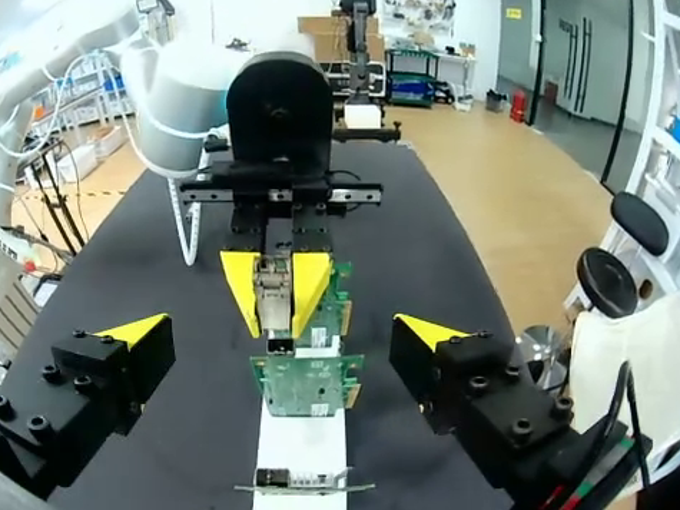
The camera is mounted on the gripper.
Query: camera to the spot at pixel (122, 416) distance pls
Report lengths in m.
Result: ~0.063 m
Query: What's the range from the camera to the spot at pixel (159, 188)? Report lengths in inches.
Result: ~21.9 in
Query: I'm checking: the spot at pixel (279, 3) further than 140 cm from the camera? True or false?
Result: true
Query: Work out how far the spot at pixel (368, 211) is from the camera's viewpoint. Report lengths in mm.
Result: ~520 mm
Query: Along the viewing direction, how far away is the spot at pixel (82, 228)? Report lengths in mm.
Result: ~1574 mm
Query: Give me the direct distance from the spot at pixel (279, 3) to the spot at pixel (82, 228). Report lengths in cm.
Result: ~346.6 cm
